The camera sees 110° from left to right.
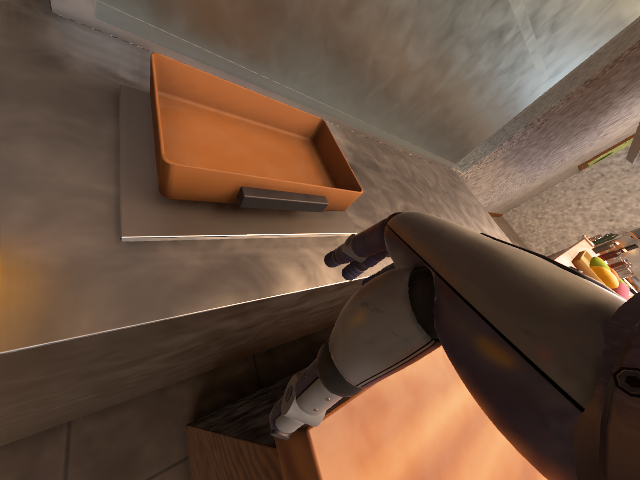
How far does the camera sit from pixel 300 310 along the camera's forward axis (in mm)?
416

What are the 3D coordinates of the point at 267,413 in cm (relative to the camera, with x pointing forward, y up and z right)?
(46.4, -35.7, -10.8)

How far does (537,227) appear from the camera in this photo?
5626mm

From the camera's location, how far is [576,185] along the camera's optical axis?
510.7 cm

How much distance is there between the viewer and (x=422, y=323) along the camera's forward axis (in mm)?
74

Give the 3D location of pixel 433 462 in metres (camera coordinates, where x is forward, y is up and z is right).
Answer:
(0.150, -0.148, 0.076)

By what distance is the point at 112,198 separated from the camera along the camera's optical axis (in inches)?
8.86

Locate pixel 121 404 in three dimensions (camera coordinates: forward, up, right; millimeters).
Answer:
(784, -573, -691)

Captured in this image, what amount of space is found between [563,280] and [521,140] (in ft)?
11.61

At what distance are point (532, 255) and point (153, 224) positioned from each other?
27.9 centimetres

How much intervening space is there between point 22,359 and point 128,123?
0.25 metres

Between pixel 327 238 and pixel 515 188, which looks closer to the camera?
pixel 327 238

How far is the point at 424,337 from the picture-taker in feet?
0.24

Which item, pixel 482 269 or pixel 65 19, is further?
pixel 65 19

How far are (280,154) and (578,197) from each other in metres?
7.61

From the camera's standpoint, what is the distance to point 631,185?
14.896 ft

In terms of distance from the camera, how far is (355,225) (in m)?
0.43

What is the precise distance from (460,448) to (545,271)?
7.53 inches

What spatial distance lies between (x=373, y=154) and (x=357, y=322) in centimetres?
67.8

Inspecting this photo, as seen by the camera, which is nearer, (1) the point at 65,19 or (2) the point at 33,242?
(2) the point at 33,242

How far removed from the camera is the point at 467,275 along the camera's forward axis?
0.06m

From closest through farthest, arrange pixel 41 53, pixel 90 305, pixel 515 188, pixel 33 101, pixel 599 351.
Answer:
pixel 599 351, pixel 90 305, pixel 33 101, pixel 41 53, pixel 515 188

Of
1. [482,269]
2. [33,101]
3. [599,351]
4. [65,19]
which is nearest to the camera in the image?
[599,351]
